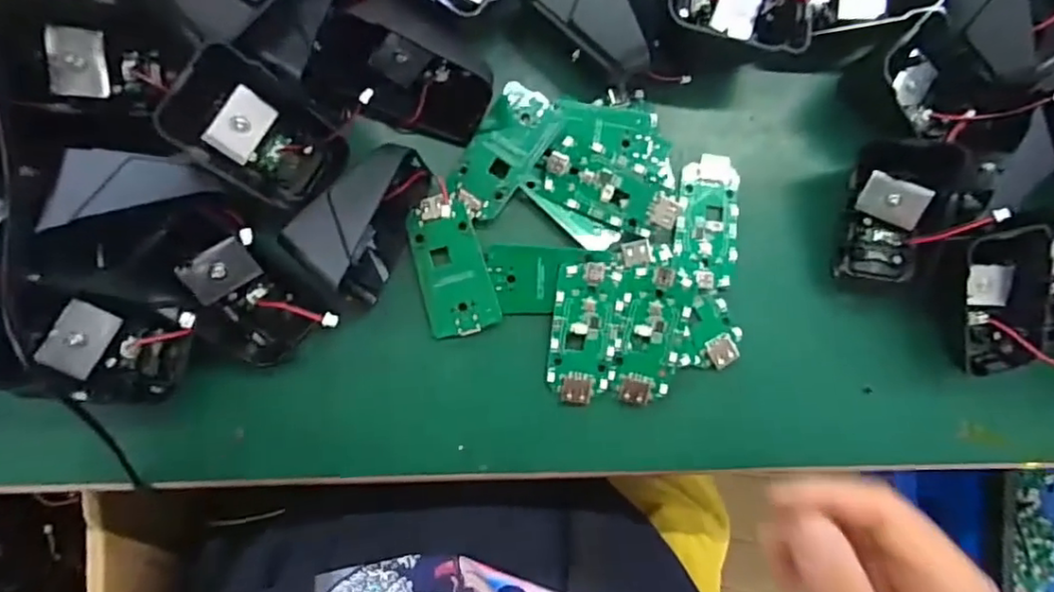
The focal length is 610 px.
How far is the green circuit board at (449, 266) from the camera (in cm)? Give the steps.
Edge pixels: (435, 194), (470, 334)
Physical size: about 6.6 cm
Size in the image = sqrt((470 - 435)^2 + (334 - 194)^2) = 144 px
Distance from the camera = focal length * physical size / size in the image = 610 * 6.6 / 144 = 28.0 cm
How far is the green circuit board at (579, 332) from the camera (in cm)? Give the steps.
Edge pixels: (595, 260), (576, 405)
Physical size: about 6.7 cm
Size in the image = sqrt((595 - 576)^2 + (405 - 260)^2) = 146 px
Distance from the camera = focal length * physical size / size in the image = 610 * 6.7 / 146 = 28.0 cm
